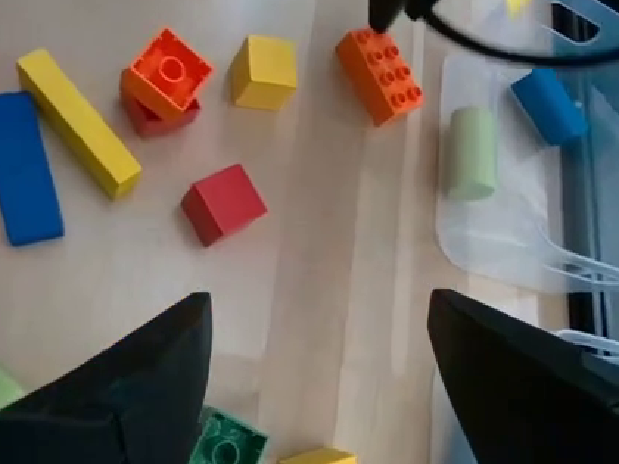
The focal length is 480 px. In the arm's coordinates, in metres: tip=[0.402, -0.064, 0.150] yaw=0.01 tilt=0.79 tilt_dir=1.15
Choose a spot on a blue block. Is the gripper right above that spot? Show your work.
Blue block: at (28, 202)
Where the gripper would land: (178, 370)
Gap right in the image ≈ -0.078 m
Gap up in the image ≈ 0.072 m
Image right, in the arm's axes = (cos(yaw), sin(yaw)) = (cos(0.01), sin(0.01)) = (1.000, 0.010)
Image up, in the arm's axes = (-sin(yaw), cos(yaw)) = (-0.010, 1.000)
Move = gap right * image right + gap up * image up = -0.078 * (1.000, 0.010) + 0.072 * (-0.010, 1.000) = (-0.079, 0.071) m
Target = tip + move = (0.402, -0.064) + (-0.079, 0.071) = (0.323, 0.007) m
Distance to move = sqrt((-0.079)^2 + 0.071^2) = 0.106 m
Lined up (within 0.02 m)? 0.106 >= 0.02, so no
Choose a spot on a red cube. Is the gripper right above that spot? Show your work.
Red cube: at (221, 204)
Where the gripper would land: (178, 370)
Gap right in the image ≈ 0.010 m
Gap up in the image ≈ 0.080 m
Image right, in the arm's axes = (cos(yaw), sin(yaw)) = (cos(0.01), sin(0.01)) = (1.000, 0.010)
Image up, in the arm's axes = (-sin(yaw), cos(yaw)) = (-0.010, 1.000)
Move = gap right * image right + gap up * image up = 0.010 * (1.000, 0.010) + 0.080 * (-0.010, 1.000) = (0.009, 0.080) m
Target = tip + move = (0.402, -0.064) + (0.009, 0.080) = (0.411, 0.016) m
Distance to move = sqrt(0.009^2 + 0.080^2) = 0.081 m
Lined up (within 0.02 m)? 0.081 >= 0.02, so no
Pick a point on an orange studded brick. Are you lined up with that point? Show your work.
Orange studded brick: at (388, 92)
Where the gripper would land: (178, 370)
Gap right in the image ≈ 0.122 m
Gap up in the image ≈ 0.183 m
Image right, in the arm's axes = (cos(yaw), sin(yaw)) = (cos(0.01), sin(0.01)) = (1.000, 0.010)
Image up, in the arm's axes = (-sin(yaw), cos(yaw)) = (-0.010, 1.000)
Move = gap right * image right + gap up * image up = 0.122 * (1.000, 0.010) + 0.183 * (-0.010, 1.000) = (0.120, 0.184) m
Target = tip + move = (0.402, -0.064) + (0.120, 0.184) = (0.522, 0.120) m
Distance to move = sqrt(0.120^2 + 0.184^2) = 0.220 m
Lined up (within 0.02 m)? 0.220 >= 0.02, so no
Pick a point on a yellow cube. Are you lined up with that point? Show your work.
Yellow cube: at (264, 75)
Where the gripper would land: (178, 370)
Gap right in the image ≈ 0.030 m
Gap up in the image ≈ 0.161 m
Image right, in the arm's axes = (cos(yaw), sin(yaw)) = (cos(0.01), sin(0.01)) = (1.000, 0.010)
Image up, in the arm's axes = (-sin(yaw), cos(yaw)) = (-0.010, 1.000)
Move = gap right * image right + gap up * image up = 0.030 * (1.000, 0.010) + 0.161 * (-0.010, 1.000) = (0.028, 0.161) m
Target = tip + move = (0.402, -0.064) + (0.028, 0.161) = (0.430, 0.097) m
Distance to move = sqrt(0.028^2 + 0.161^2) = 0.163 m
Lined up (within 0.02 m)? 0.163 >= 0.02, so no
